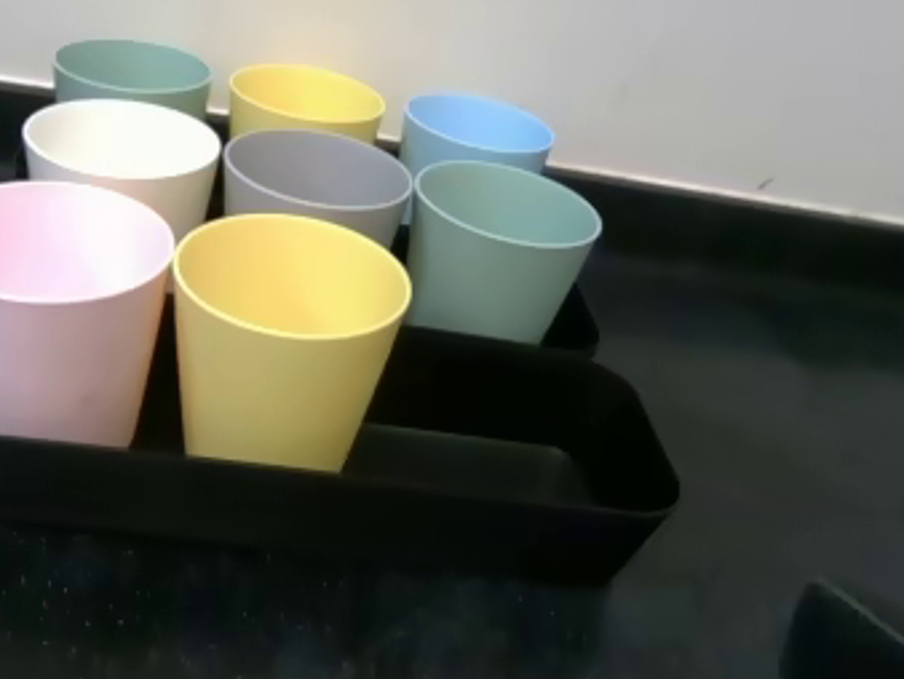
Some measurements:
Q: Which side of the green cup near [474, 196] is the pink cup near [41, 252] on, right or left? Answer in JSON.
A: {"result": "left"}
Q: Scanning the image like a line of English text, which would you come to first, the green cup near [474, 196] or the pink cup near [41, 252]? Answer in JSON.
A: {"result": "the pink cup"}
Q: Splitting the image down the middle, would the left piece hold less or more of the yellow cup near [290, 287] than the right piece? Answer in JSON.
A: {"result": "more"}
